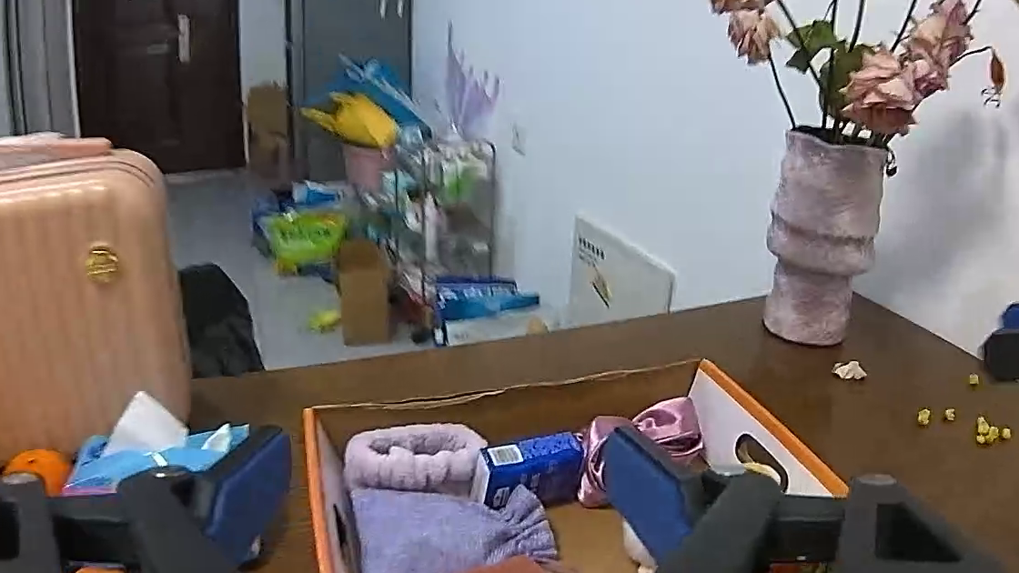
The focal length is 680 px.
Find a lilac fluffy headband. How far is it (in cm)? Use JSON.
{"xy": [411, 452], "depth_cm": 47.3}
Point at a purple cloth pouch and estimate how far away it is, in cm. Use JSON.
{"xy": [444, 532], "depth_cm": 40.1}
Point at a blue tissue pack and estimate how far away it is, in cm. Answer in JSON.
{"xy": [530, 466], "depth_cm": 44.6}
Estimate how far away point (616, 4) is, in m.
1.43
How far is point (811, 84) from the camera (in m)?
0.93
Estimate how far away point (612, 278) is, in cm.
156.9
